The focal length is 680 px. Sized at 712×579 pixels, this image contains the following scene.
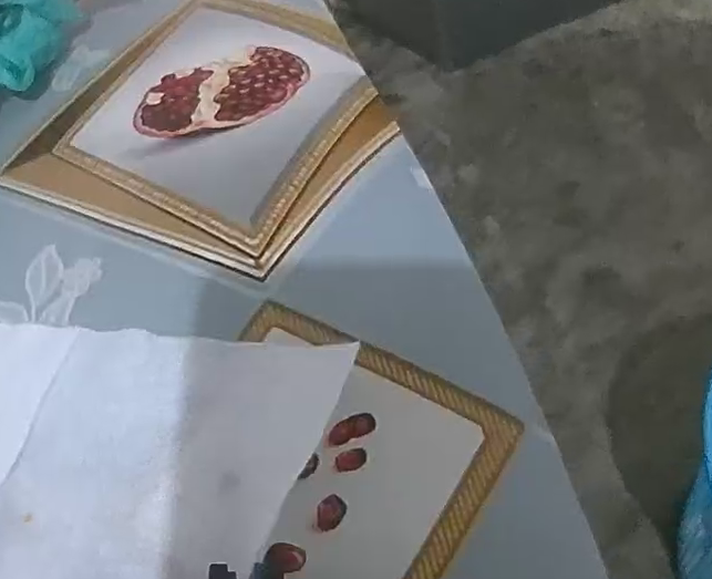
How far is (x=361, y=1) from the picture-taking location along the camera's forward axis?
110.9cm

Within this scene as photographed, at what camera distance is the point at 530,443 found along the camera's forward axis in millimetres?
130

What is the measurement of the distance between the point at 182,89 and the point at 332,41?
58 mm

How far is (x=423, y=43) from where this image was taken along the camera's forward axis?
102.6 cm

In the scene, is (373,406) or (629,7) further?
(629,7)

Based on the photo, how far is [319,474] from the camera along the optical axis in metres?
0.13

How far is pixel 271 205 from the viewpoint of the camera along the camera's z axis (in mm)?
182

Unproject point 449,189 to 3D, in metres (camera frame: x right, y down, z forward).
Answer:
(0.117, -0.126, 0.851)

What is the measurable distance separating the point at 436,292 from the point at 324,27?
14.4cm

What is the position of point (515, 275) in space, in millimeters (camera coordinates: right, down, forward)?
(177, -20, 751)

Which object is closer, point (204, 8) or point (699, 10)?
point (204, 8)

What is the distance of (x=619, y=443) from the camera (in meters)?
0.61

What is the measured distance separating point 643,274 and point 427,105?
0.40 meters

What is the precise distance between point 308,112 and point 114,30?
13.1 cm

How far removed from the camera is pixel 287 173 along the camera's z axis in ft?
0.62

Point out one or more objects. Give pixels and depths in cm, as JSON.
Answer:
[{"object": "white tissue", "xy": [37, 515], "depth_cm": 13.3}]

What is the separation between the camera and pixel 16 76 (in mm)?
250
